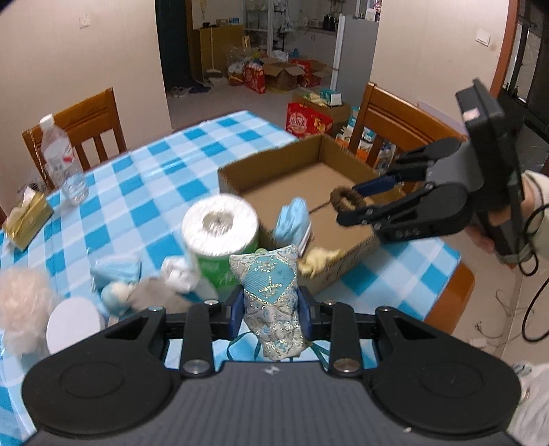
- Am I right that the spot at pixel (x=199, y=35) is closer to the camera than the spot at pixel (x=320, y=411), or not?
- no
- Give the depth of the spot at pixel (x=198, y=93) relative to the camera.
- Estimated at 9.4 feet.
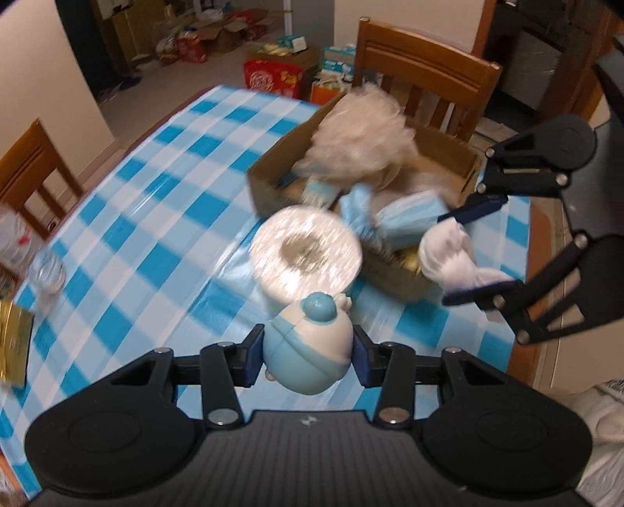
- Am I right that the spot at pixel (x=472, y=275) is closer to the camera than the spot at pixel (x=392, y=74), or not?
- yes
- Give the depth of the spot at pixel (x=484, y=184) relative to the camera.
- Estimated at 0.5 feet.
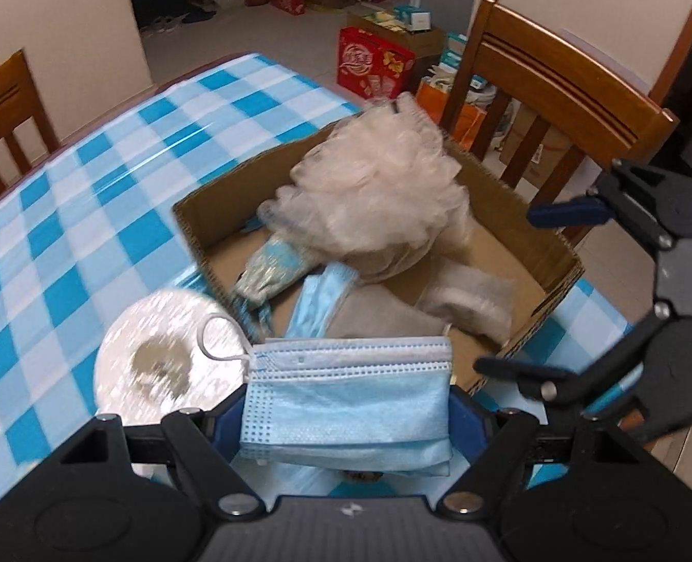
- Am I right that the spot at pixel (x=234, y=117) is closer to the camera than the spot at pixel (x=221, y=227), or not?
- no
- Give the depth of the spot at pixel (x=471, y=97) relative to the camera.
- Estimated at 4.5 feet.
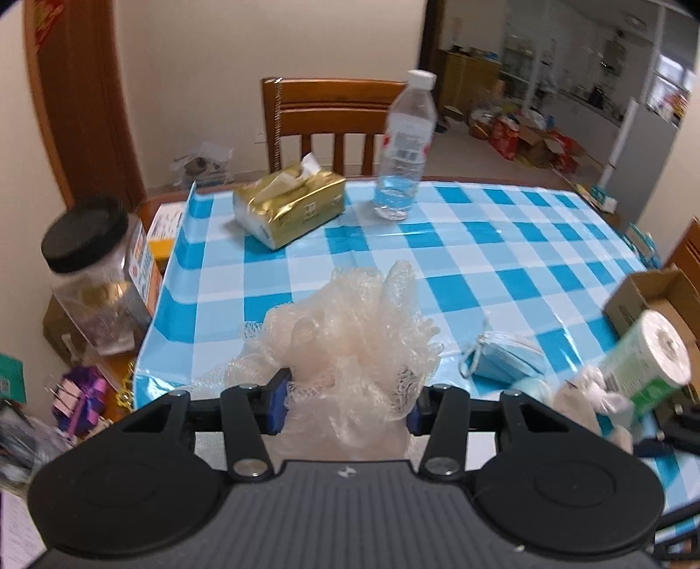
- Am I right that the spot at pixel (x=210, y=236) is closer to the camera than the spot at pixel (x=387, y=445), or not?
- no
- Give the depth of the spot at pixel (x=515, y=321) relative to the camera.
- Estimated at 1.2 feet.
